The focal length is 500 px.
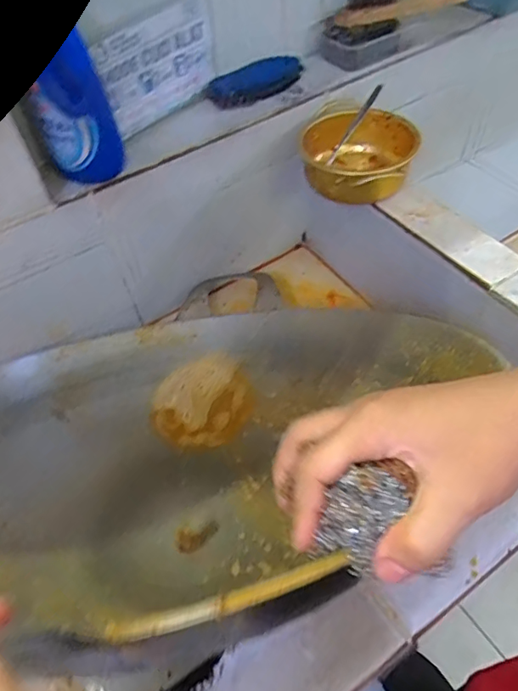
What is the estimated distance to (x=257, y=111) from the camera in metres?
0.75

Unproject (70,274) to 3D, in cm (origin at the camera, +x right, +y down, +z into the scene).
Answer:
(-27.4, -10.3, 73.5)

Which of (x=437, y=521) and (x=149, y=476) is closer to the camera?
(x=437, y=521)

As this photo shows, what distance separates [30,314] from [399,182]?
55.7 centimetres

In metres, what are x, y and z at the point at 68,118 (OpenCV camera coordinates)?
(-0.226, -0.270, 0.598)

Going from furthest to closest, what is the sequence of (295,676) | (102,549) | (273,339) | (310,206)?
(310,206)
(273,339)
(102,549)
(295,676)

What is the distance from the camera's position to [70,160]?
0.64m

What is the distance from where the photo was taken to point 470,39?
0.82 meters

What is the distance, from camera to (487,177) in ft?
3.71

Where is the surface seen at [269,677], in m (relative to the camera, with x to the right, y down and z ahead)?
(0.009, 0.269, 0.407)

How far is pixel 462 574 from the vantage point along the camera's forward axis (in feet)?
1.45

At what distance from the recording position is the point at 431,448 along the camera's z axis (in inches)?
9.19

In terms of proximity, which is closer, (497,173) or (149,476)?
(149,476)

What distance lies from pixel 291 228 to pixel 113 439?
0.51 metres

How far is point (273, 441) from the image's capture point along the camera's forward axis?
0.72 meters

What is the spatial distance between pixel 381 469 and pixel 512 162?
1115mm

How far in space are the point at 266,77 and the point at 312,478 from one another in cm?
67.8

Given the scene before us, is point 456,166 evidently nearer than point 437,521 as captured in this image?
No

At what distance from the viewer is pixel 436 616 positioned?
0.43 meters

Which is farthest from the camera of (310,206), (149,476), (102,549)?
(310,206)

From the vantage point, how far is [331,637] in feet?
1.38

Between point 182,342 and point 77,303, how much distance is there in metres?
0.17

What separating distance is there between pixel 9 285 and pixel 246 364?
366 millimetres
